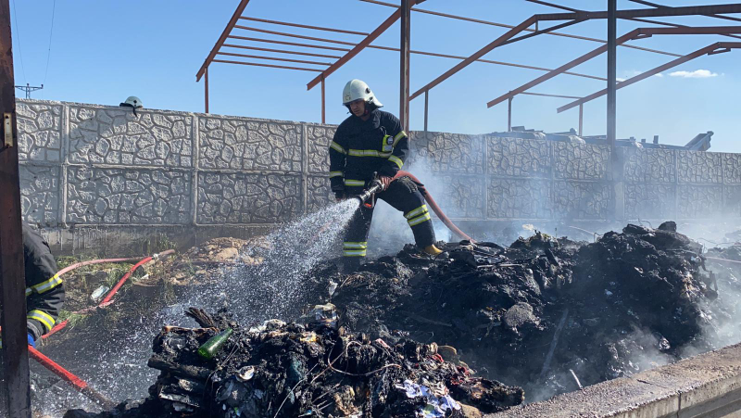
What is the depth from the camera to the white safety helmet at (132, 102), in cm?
778.1
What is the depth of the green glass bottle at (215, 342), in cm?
258.2
